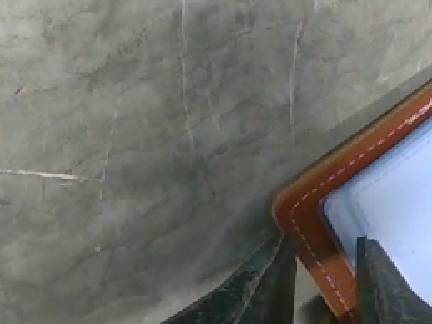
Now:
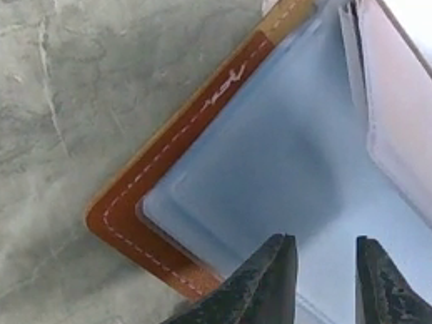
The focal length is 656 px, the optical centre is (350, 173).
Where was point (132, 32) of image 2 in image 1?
[369, 37]
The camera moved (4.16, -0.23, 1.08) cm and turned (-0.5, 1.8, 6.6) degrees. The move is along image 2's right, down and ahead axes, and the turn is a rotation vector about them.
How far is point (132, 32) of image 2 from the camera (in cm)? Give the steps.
In image 1: (369, 37)
Lens distortion: small
Without the rotation = (369, 37) rotated by (0.5, -1.8, -6.6) degrees = (332, 31)
Disparity in x = 332 − 132 = 200 px
Pixels from centre = 332 − 350 = -18 px
Depth = (focal length × move right − pixels from centre × move ahead) / disparity = (656 × 4.16 − (-18) × 1.08) / 200 = (2728.96 − (-19.44)) / 200 = 2748.4 / 200 = 13.7 cm
